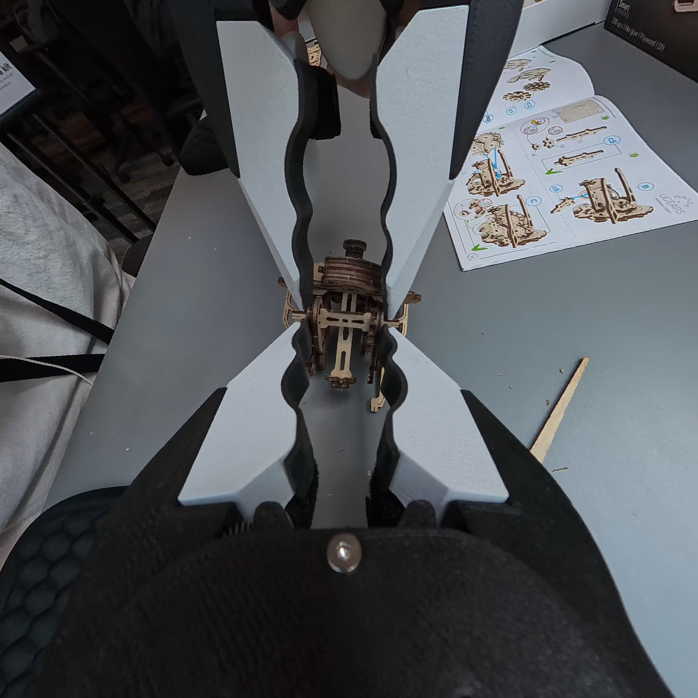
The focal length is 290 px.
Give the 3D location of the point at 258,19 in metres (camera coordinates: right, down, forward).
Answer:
(-0.026, -0.096, 0.085)

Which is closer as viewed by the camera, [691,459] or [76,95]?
[691,459]

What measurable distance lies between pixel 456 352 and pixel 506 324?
3.4 centimetres

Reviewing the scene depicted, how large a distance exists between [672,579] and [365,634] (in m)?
0.145

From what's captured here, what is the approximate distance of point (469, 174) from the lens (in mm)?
239

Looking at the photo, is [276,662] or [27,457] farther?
[27,457]

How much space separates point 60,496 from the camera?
0.659 feet

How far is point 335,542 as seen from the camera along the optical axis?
52mm

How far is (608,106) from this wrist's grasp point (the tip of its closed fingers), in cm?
28.2

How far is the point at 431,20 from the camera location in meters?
0.079

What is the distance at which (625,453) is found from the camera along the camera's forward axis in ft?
0.431

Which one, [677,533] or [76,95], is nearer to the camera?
[677,533]

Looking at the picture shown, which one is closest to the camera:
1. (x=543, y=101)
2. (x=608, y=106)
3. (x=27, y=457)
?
(x=27, y=457)

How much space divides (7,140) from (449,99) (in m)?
1.045

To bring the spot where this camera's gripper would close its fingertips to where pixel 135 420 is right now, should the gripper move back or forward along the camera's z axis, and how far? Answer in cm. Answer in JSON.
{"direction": "forward", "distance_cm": 6.2}

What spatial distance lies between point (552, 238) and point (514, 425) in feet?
0.425

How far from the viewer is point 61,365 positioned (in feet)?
0.735

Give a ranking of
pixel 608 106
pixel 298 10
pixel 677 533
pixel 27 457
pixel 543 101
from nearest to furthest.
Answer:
pixel 298 10 < pixel 677 533 < pixel 27 457 < pixel 608 106 < pixel 543 101

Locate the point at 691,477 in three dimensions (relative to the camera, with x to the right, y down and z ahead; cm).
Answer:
(14.3, 5.3, 12.2)

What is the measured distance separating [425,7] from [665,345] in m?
0.178

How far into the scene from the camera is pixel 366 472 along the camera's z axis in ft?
0.515

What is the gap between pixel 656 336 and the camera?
0.491 feet

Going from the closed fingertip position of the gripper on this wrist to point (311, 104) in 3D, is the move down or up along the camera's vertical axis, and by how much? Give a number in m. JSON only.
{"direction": "up", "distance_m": 0.069}

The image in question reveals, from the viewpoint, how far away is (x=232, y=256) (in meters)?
0.277

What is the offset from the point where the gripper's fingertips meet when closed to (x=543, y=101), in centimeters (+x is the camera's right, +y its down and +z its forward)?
(17.0, -20.0, 10.0)

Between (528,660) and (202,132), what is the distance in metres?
0.527

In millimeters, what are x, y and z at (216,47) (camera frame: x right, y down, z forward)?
(-40, -91, 88)
